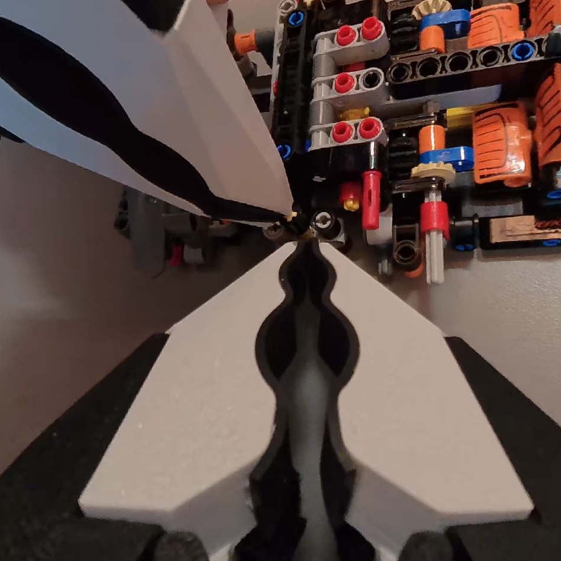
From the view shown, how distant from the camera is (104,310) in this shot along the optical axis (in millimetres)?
200

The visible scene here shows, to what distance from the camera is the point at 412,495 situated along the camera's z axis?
0.210 ft

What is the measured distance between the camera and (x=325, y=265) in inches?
4.68

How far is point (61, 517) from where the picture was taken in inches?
2.51

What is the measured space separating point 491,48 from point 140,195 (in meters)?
0.111

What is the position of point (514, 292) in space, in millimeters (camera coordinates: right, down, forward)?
(70, 3, 138)

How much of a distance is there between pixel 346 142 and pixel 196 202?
4.8 centimetres

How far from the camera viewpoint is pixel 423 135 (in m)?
0.137

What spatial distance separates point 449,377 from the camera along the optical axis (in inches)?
3.27

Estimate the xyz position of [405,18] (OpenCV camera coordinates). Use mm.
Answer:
(39, -81, 148)

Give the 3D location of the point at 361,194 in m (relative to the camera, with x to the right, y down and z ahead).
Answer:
(0.025, -0.026, 0.143)

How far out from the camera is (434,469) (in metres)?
0.068

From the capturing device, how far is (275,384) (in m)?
0.146

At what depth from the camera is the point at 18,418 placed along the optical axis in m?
0.201
